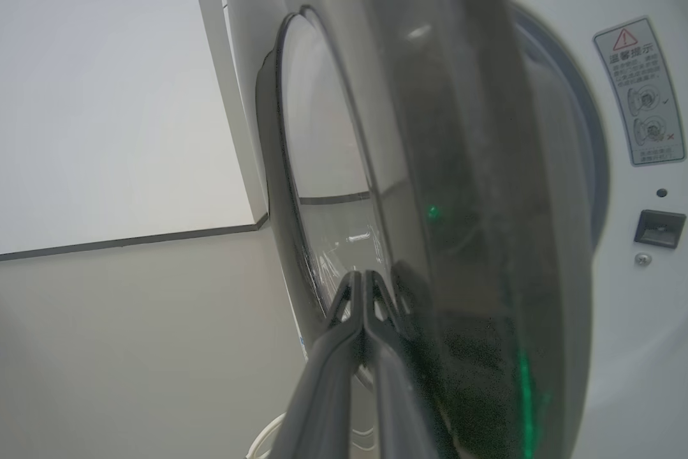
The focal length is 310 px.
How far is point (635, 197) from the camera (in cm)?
18.4
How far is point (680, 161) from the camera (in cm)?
16.2
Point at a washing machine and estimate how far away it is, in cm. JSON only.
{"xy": [678, 332], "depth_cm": 18.1}
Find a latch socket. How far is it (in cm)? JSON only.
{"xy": [659, 228], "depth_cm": 17.9}
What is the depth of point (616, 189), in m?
0.190
